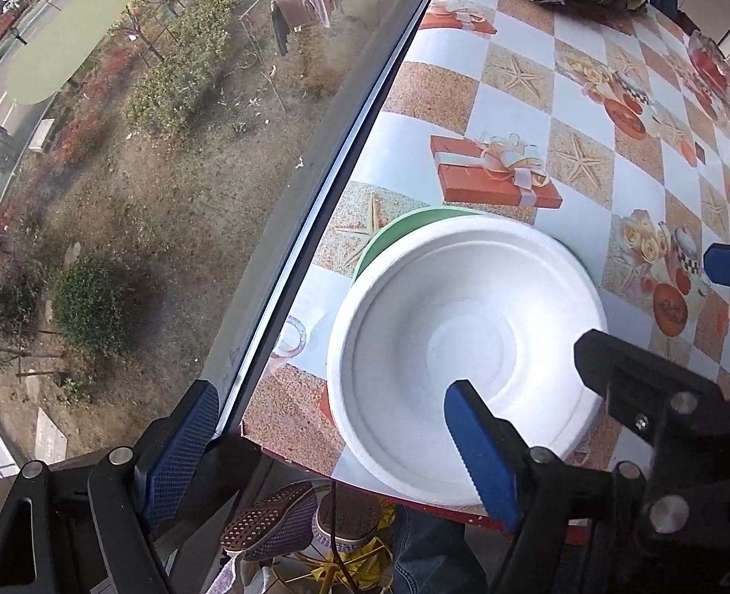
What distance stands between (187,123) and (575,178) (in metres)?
0.707

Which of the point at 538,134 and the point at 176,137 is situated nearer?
the point at 538,134

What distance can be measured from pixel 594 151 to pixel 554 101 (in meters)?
0.048

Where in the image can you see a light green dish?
(396, 236)

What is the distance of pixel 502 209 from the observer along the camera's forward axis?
19.3 cm

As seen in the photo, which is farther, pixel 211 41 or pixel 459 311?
pixel 211 41

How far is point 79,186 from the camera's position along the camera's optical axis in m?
0.572

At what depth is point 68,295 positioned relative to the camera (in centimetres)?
53.7

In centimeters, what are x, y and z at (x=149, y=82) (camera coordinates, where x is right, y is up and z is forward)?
(-52.6, 54.5, 60.8)

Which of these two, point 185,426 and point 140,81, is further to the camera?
point 140,81

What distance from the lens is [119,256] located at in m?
0.545

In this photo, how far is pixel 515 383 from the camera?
0.175m

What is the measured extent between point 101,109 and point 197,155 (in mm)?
425

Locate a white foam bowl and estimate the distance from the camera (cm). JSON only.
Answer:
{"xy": [468, 355], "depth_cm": 17.8}

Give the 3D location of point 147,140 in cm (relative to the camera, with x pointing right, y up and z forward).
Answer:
(-46.7, 34.6, 58.2)

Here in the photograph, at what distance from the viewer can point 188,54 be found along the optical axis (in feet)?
2.028

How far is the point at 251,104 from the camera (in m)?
0.589

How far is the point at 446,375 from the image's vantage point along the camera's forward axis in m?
0.177

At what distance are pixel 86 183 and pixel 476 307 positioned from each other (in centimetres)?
85.3
